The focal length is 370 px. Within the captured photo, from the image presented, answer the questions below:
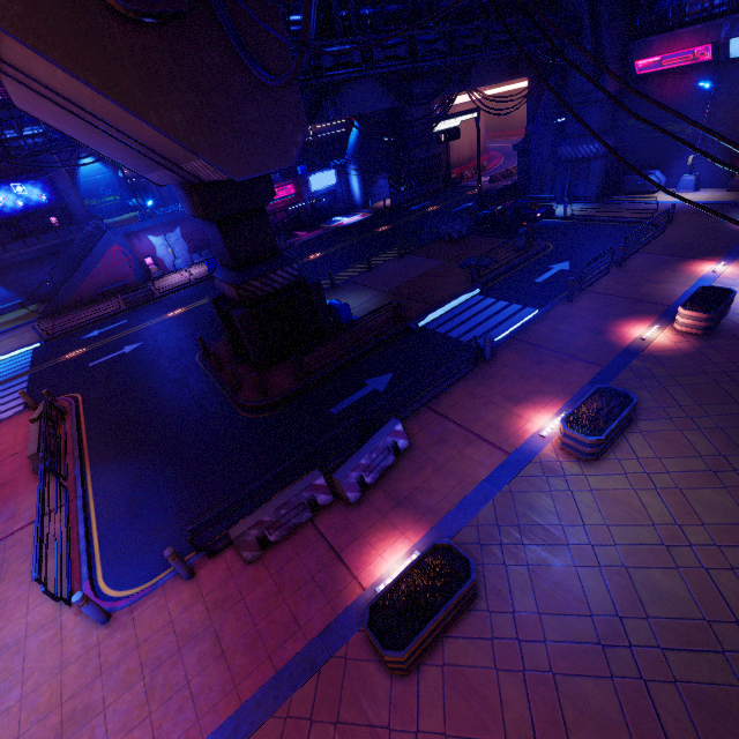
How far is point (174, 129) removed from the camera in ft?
27.5

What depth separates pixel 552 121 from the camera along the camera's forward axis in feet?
88.1

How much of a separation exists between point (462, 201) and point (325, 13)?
2315 centimetres

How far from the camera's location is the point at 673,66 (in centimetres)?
2298

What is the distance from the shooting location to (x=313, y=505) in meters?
9.53

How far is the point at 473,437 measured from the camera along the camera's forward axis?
10617mm

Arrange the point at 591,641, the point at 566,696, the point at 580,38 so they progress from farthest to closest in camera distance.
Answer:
1. the point at 580,38
2. the point at 591,641
3. the point at 566,696

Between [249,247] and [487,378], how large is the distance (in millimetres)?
10675

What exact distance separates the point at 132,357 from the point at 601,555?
2252 cm

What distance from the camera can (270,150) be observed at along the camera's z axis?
9734 mm

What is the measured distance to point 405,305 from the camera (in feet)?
61.4

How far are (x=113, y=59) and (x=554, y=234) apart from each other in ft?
76.8

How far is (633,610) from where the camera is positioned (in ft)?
21.5

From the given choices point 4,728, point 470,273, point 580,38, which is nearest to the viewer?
point 4,728

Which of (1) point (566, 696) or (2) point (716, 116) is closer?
(1) point (566, 696)

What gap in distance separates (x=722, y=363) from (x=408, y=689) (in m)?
12.4

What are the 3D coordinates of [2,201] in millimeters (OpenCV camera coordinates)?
(-34758, -15928, 35031)

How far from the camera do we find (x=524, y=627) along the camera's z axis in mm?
6660

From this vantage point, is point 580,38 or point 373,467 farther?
point 580,38

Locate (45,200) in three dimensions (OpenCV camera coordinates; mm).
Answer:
(-32186, -16810, 36719)

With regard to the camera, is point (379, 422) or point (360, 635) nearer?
point (360, 635)

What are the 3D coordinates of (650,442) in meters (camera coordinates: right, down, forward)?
(7.09, 1.85, 9.31)

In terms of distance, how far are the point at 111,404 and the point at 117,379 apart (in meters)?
2.53
